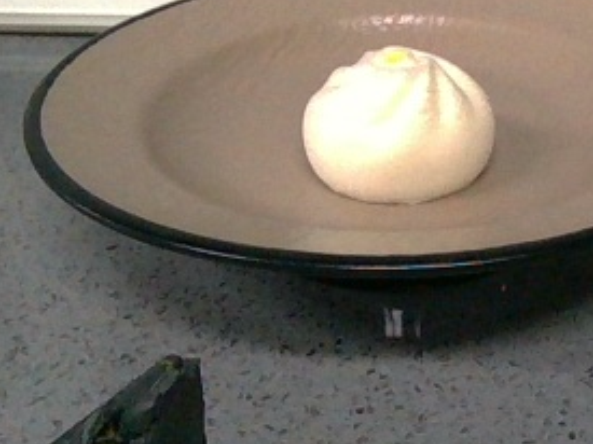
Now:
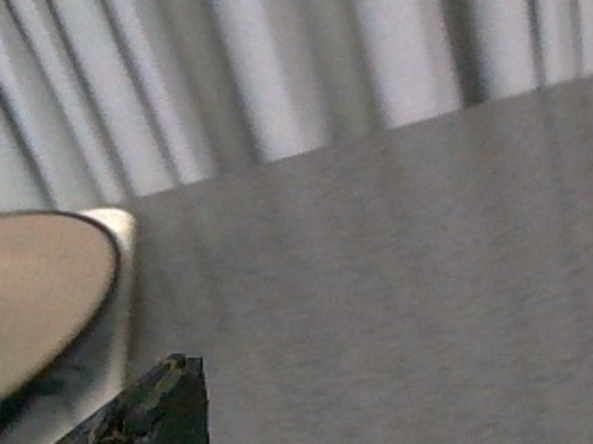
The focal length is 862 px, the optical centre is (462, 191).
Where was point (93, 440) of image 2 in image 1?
on the gripper
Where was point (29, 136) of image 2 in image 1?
out of view
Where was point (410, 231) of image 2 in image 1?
out of view
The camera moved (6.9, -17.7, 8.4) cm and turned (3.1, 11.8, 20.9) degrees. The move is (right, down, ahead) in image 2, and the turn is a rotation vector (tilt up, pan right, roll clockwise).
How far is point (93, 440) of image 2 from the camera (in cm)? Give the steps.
In image 1: it moves with the camera, so can't triangulate
Depth by eye ≈ 8.2 cm
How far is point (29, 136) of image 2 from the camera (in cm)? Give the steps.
In image 1: out of view, so can't triangulate
Depth by eye ≈ 56.6 cm
